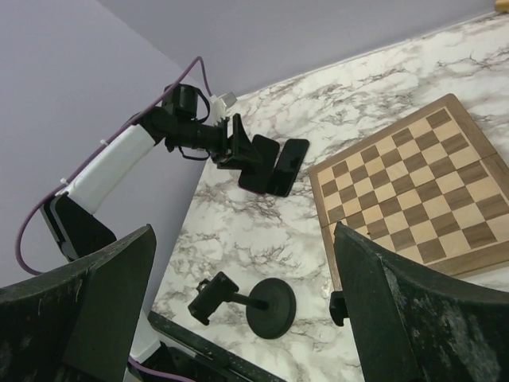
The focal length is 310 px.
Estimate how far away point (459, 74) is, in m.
0.554
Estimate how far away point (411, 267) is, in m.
0.092
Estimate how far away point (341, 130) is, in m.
0.678
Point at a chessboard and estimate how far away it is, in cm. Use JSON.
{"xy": [421, 187], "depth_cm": 48.5}
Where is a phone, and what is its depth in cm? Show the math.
Pixel: (294, 151)
Edges: (275, 195), (299, 139)
Apparent size = sqrt((299 - 275)**2 + (195 - 139)**2) = 61 px
Real size ~ 14.5 cm
Distance = focal length * real size / apparent size = 310 * 14.5 / 61 = 73.7 cm
